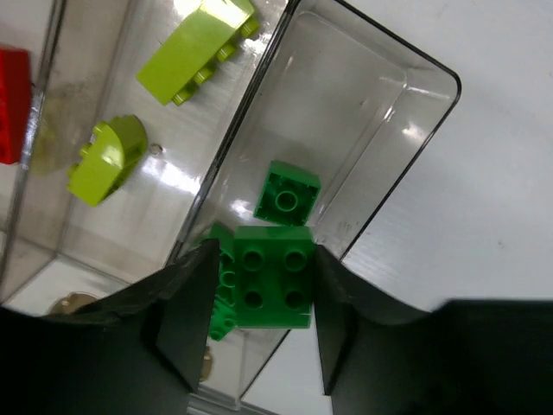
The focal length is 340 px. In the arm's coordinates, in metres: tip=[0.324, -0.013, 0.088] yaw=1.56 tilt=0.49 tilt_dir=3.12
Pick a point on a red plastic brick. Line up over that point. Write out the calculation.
Red plastic brick: at (14, 60)
Spot straight below the gripper: (262, 248)
Offset right in the image ≈ -0.134 m
Offset up in the image ≈ 0.078 m
Image right, in the arm's axes = (cos(yaw), sin(yaw)) = (cos(1.56), sin(1.56)) = (0.011, 1.000)
Image up, in the arm's axes = (-sin(yaw), cos(yaw)) = (-1.000, 0.011)
Move = offset right × image right + offset up × image up = -0.134 × (0.011, 1.000) + 0.078 × (-1.000, 0.011) = (-0.079, -0.133) m
Goal = tip + move = (0.324, -0.013) + (-0.079, -0.133) = (0.245, -0.146) m
Distance to move = √((-0.079)² + (-0.133)²) = 0.155 m
Already lined up (within 0.02 m)? 0.155 ≥ 0.02, so no
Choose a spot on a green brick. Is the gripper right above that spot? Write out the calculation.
Green brick: at (290, 188)
Spot straight below the gripper: (262, 248)
Offset right in the image ≈ 0.014 m
Offset up in the image ≈ 0.009 m
Image right, in the arm's axes = (cos(yaw), sin(yaw)) = (cos(1.56), sin(1.56)) = (0.011, 1.000)
Image up, in the arm's axes = (-sin(yaw), cos(yaw)) = (-1.000, 0.011)
Move = offset right × image right + offset up × image up = 0.014 × (0.011, 1.000) + 0.009 × (-1.000, 0.011) = (-0.009, 0.014) m
Goal = tip + move = (0.324, -0.013) + (-0.009, 0.014) = (0.315, 0.001) m
Distance to move = √((-0.009)² + 0.014²) = 0.017 m
Lined up (within 0.02 m)? 0.017 < 0.02, so yes
